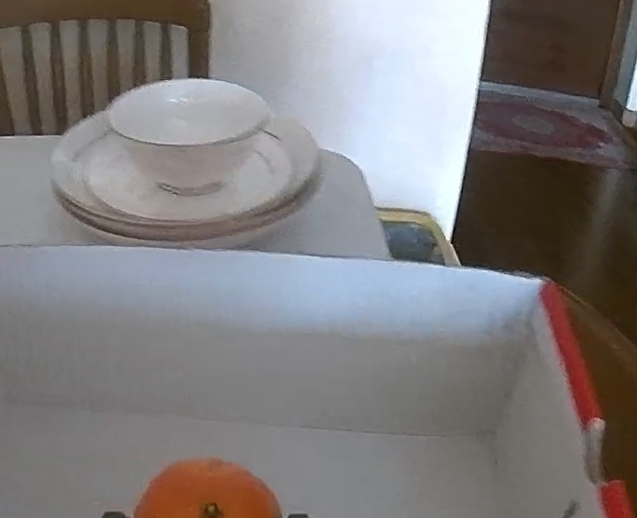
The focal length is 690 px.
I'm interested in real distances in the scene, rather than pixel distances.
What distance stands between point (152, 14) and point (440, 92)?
0.55 meters

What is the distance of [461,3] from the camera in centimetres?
120.2

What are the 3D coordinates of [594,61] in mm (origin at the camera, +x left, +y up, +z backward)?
(-1253, 913, -2870)

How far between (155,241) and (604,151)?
2515mm

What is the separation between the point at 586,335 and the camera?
0.41m

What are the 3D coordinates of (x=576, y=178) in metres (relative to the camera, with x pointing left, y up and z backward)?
(-0.928, 0.309, -2.372)

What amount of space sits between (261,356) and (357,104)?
3.412 ft

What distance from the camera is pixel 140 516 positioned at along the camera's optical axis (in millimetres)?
126

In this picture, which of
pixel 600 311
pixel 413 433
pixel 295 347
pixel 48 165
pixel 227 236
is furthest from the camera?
pixel 600 311

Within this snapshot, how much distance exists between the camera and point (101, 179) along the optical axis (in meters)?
0.50

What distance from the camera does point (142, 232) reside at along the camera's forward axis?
439 mm

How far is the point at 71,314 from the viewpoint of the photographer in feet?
1.06

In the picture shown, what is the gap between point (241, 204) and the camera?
48.7 centimetres

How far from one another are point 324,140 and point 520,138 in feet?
4.74

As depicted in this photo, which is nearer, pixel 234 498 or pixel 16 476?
pixel 234 498

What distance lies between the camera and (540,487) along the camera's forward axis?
0.920ft

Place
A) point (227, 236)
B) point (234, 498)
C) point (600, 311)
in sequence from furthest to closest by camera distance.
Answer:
point (600, 311) > point (227, 236) > point (234, 498)

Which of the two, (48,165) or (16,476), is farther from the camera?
(48,165)

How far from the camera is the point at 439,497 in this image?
0.33 m

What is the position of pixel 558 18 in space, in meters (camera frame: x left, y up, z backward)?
(-1.054, 1.058, -2.764)

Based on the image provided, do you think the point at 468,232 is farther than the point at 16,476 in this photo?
Yes

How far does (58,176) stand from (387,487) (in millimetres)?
316

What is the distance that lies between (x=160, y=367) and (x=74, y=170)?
0.734ft
